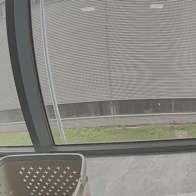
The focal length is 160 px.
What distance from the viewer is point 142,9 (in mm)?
883

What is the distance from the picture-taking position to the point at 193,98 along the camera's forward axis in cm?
94.7

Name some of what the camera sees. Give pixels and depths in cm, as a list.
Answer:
- beige laundry basket (34,178): 59.3 cm

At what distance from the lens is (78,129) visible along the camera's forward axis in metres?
1.167

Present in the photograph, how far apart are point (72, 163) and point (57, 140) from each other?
0.723 meters

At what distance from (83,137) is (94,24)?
0.759m

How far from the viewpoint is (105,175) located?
0.880 metres

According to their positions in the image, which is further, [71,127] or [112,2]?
[71,127]

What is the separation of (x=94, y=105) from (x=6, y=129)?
0.770 metres

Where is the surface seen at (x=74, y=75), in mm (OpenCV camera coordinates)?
(-154, -146, 1068)

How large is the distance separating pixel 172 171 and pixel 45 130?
35.41 inches

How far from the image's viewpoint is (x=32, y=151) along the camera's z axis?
1.209 m

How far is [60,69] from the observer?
1.074 m

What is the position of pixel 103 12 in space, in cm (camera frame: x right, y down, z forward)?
(1.1, -50.7, 93.6)

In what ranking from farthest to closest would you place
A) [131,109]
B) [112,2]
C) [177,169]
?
1. [131,109]
2. [112,2]
3. [177,169]

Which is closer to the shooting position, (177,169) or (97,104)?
(177,169)

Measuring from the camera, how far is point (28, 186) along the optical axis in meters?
0.610

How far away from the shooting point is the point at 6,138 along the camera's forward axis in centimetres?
129.7
